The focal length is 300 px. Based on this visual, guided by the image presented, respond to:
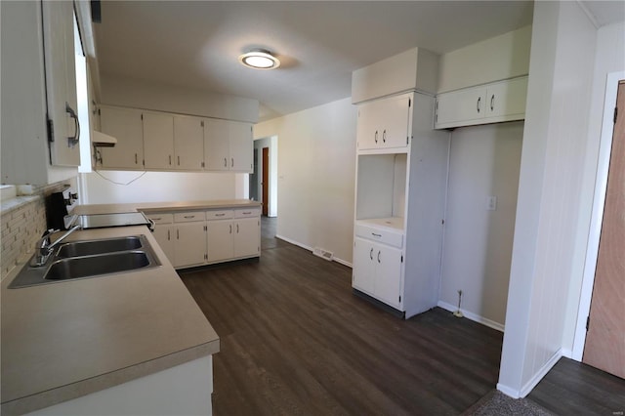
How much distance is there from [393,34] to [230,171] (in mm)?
3021

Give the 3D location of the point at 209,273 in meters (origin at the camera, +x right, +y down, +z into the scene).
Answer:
(-1.37, 0.88, 4.04)

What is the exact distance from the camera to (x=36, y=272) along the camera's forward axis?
4.57ft

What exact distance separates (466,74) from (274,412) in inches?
115

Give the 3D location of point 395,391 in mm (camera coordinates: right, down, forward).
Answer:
(537, 1178, 1959)

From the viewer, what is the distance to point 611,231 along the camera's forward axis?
7.02 feet

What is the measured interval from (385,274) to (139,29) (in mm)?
3019

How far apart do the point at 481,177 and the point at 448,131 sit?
553 millimetres

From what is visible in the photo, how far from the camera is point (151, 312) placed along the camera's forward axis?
41.9 inches

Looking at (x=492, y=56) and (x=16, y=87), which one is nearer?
(x=16, y=87)

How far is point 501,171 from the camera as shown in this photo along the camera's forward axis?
2674 millimetres

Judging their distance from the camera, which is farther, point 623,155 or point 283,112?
point 283,112

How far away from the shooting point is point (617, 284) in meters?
2.13

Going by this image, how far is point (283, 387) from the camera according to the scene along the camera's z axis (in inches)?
77.6

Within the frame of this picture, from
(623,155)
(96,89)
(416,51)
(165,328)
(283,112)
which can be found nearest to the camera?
(165,328)

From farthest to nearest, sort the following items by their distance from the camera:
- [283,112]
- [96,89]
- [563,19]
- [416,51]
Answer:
1. [283,112]
2. [96,89]
3. [416,51]
4. [563,19]

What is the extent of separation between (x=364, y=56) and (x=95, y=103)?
2.97 m

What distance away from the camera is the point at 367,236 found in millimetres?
3262

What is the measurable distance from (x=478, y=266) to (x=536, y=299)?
99 cm

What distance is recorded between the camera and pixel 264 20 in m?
2.18

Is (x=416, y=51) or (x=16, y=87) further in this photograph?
(x=416, y=51)

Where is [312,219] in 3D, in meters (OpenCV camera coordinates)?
(-0.01, 0.19, 5.24)

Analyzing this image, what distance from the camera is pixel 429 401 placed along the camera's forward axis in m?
1.87
